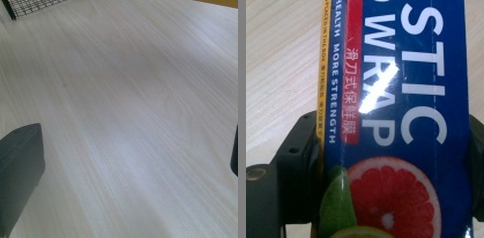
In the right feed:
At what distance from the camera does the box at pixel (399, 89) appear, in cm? 8
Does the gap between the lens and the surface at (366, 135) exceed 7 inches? no
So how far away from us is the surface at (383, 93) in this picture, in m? 0.08
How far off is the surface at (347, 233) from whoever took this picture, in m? 0.07
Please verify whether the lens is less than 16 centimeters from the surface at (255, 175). yes
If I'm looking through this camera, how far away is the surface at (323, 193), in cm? 8
